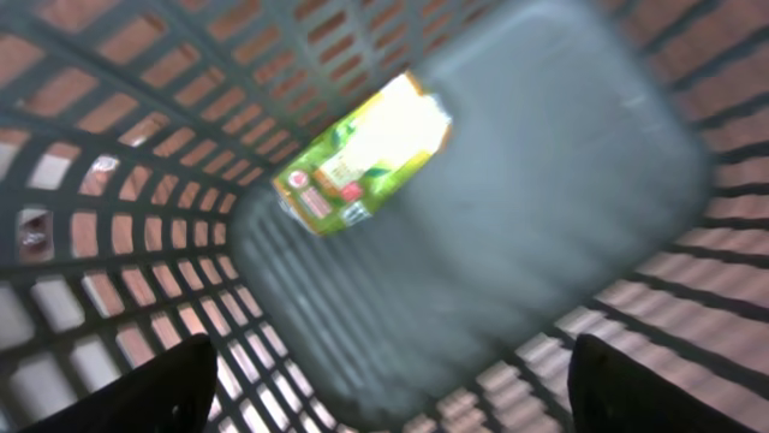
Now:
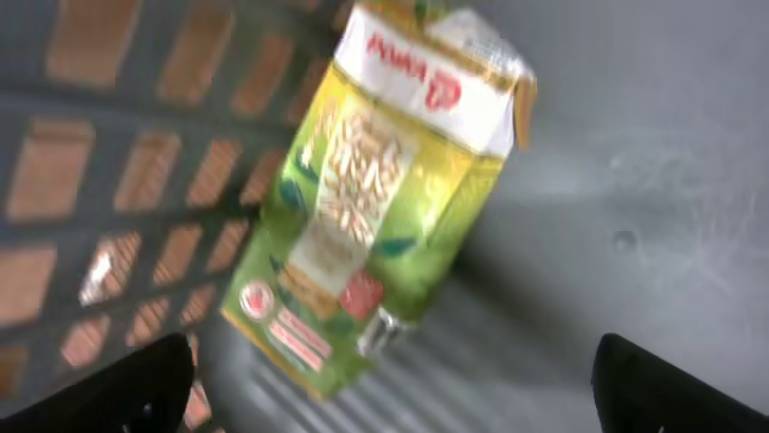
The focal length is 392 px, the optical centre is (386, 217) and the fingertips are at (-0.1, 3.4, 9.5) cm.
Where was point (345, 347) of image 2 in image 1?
[338, 212]
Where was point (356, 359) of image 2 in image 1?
[340, 219]
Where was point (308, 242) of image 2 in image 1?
[334, 161]
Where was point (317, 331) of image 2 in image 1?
[326, 201]
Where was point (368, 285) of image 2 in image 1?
[357, 188]
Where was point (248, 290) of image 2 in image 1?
[295, 173]
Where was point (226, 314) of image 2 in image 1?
[275, 182]
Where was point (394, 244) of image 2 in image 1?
[379, 171]
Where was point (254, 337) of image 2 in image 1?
[289, 196]
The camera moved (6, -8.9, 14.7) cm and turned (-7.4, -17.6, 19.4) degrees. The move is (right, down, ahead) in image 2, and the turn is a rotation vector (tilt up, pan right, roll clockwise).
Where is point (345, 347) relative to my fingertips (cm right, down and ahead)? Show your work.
In image 1: (338, 212)
Lens distortion: small
Corrected for the turn = (338, 212) rotated by (7.4, 17.6, -19.4) degrees = (450, 157)
Shift in y = 157 - 347 = -190 px
Pixels from centre = 157 - 217 = -60 px
Depth = (focal length * move down - pixels from centre * move ahead) / shift = (392 * (-8.9) - (-60) * 14.7) / (-190) = (-3488.8 - (-882)) / (-190) = -2606.8 / (-190) = 13.7 cm
Right of the camera = (x - centre x) * depth / focal length = (345 - 386) * 13.7 / 392 = -1.4 cm
Down from the camera = (y - centre y) * depth / focal length = (347 - 217) * 13.7 / 392 = 4.5 cm
From the fingertips = (right, down, depth) - fingertips = (-1.4, 4.5, 13.7) - (-0.1, 3.4, 9.5) = (-1.3, 1.1, 4.2) cm
Between the fingers? no
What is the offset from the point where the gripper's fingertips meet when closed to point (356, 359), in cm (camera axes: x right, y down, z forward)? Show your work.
In image 1: (340, 219)
Lens distortion: small
Corrected for the turn = (340, 219) rotated by (7.4, 17.6, -19.4) degrees = (454, 163)
Shift in y = 163 - 359 = -196 px
Pixels from centre = 163 - 217 = -54 px
Depth = (focal length * move down - pixels from centre * move ahead) / shift = (392 * (-8.9) - (-54) * 14.7) / (-196) = (-3488.8 - (-793.8)) / (-196) = -2695 / (-196) = 13.8 cm
Right of the camera = (x - centre x) * depth / focal length = (356 - 386) * 13.8 / 392 = -1.1 cm
Down from the camera = (y - centre y) * depth / focal length = (359 - 217) * 13.8 / 392 = 5.0 cm
From the fingertips = (right, down, depth) - fingertips = (-1.1, 5.0, 13.8) - (-0.1, 3.4, 9.5) = (-1.0, 1.6, 4.3) cm
Between the fingers? no
